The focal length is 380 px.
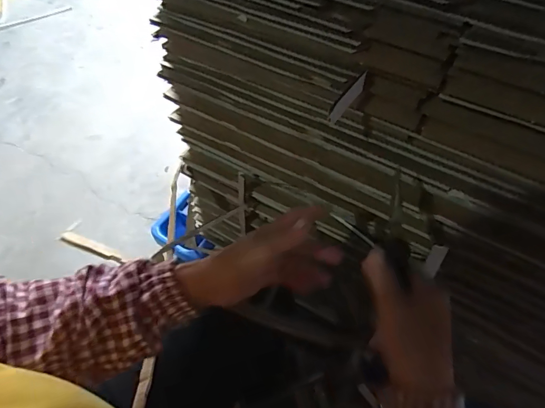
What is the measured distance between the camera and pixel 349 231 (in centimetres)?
54.5

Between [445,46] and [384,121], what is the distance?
0.301 ft

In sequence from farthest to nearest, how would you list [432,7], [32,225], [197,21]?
[32,225] → [197,21] → [432,7]

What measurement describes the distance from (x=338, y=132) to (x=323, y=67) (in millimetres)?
74

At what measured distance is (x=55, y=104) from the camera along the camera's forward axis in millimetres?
1328

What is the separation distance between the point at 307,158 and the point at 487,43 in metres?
0.232

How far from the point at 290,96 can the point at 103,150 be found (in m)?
0.991

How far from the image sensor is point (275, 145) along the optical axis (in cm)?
49.7

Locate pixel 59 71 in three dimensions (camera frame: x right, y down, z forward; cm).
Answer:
(-79.5, -49.5, 145.2)

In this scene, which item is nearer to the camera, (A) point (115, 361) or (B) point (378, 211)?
(A) point (115, 361)

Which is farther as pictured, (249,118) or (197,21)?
(249,118)

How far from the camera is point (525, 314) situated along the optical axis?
475mm

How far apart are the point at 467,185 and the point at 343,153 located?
136mm

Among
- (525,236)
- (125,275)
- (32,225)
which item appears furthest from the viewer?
(32,225)

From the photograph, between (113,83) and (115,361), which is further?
(113,83)

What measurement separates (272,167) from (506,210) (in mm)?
291

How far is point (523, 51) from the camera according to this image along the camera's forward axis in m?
0.294

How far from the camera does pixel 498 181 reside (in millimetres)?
368

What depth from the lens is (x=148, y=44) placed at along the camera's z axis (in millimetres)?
1501

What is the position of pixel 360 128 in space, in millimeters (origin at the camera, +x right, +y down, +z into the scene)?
(97, -83, 414)

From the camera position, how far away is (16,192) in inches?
45.47

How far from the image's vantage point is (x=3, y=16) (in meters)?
1.637

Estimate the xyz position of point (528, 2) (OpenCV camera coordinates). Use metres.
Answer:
(0.184, -0.145, 0.268)
